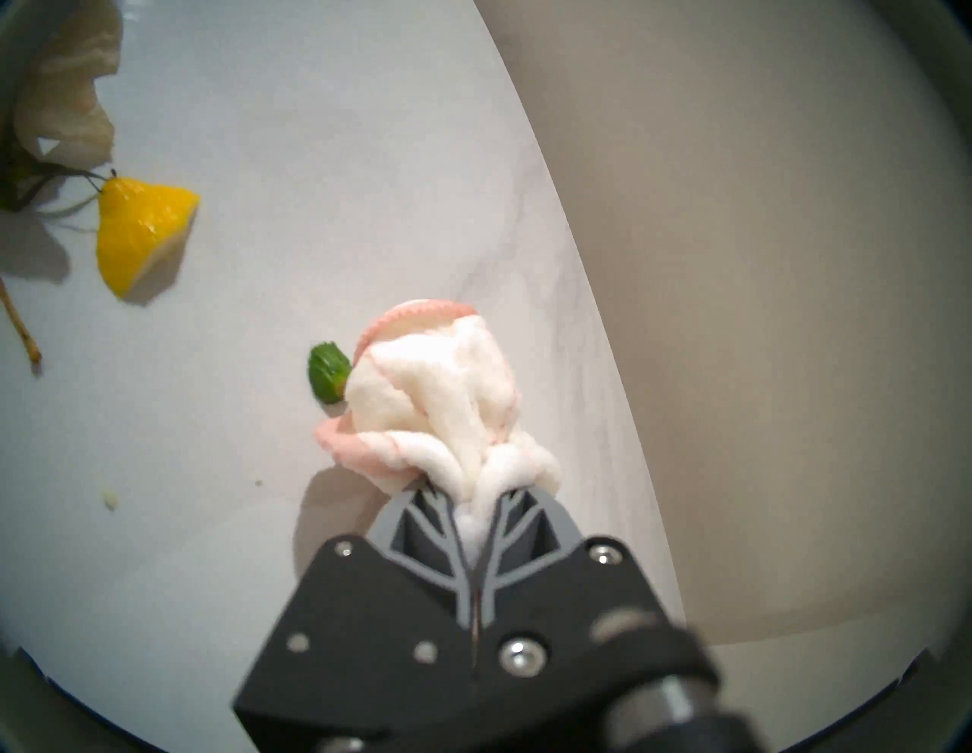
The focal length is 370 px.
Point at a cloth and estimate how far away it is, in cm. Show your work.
Pixel: (430, 393)
Opposite edges: (378, 486), (509, 366)
Apparent size = √((509 − 378)² + (486 − 366)²) = 178 px
Real size ≈ 5.1 cm
Depth = focal length × real size / apparent size = 370 × 5.1 / 178 = 10.6 cm
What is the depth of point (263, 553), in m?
0.095
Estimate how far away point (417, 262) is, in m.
0.202
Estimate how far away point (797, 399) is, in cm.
68.5
